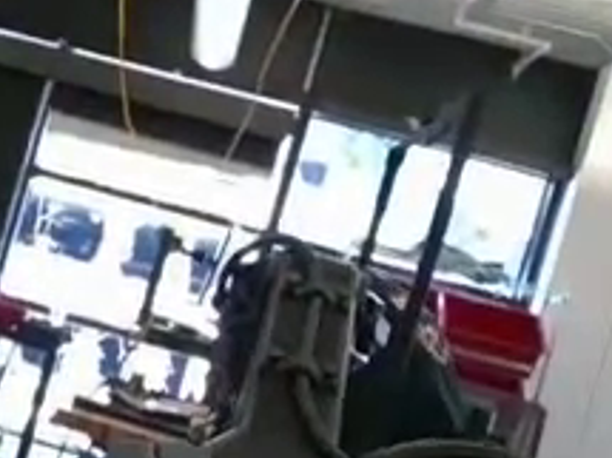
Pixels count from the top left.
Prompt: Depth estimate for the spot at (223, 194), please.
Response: Depth: 471 cm.

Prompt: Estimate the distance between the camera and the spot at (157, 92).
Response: The spot at (157, 92) sits about 474 cm away.

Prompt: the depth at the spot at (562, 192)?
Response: 459 cm.

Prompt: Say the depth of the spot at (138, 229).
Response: It's roughly 464 cm from the lens.

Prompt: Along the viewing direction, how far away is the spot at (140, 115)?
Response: Somewhere near 473 cm.

